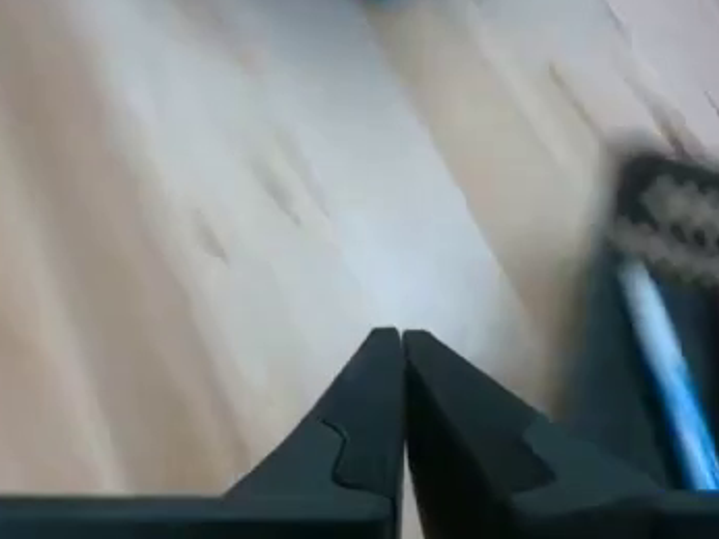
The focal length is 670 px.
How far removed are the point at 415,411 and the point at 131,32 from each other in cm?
19.2

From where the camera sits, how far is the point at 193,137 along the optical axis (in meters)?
0.220

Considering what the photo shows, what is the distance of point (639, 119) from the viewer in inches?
9.33

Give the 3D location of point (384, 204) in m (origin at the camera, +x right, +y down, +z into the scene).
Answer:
(0.008, -0.022, 0.220)

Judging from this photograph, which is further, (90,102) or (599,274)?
(90,102)

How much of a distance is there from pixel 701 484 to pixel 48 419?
18.0cm

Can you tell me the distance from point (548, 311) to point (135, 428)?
13.0 cm

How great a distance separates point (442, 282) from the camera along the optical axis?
0.215 m

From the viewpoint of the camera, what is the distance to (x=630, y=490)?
0.060m

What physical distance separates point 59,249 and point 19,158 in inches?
1.37

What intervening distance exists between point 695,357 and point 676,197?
59mm

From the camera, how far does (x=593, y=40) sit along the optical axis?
0.244 meters

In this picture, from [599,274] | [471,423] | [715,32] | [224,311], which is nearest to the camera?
[471,423]

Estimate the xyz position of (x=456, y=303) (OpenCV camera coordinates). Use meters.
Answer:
(0.030, 0.011, 0.214)

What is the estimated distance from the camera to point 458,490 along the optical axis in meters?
0.075

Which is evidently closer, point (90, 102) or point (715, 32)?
point (90, 102)

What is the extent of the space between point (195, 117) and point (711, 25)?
0.193 m

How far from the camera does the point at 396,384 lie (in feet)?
0.279

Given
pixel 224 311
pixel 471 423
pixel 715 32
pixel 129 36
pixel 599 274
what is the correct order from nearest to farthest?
pixel 471 423 < pixel 599 274 < pixel 224 311 < pixel 129 36 < pixel 715 32

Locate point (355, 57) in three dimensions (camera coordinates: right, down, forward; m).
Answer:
(-0.002, -0.075, 0.233)

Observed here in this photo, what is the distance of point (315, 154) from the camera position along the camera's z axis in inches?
8.76

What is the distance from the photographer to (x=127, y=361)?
0.200 m
